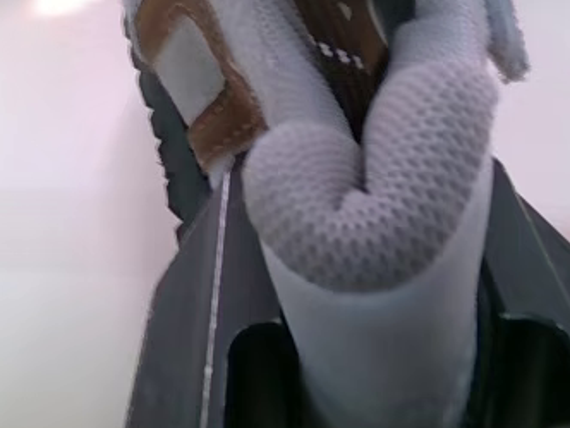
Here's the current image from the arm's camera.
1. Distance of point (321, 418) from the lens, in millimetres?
69 millimetres.
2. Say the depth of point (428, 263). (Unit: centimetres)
Close to 5.8 centimetres.
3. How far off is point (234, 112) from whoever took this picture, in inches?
That's 3.5 inches.
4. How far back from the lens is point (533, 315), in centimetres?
It's about 6.5 centimetres away.
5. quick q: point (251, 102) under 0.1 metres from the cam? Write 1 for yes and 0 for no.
1
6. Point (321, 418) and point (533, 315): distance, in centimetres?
roughly 2.3 centimetres
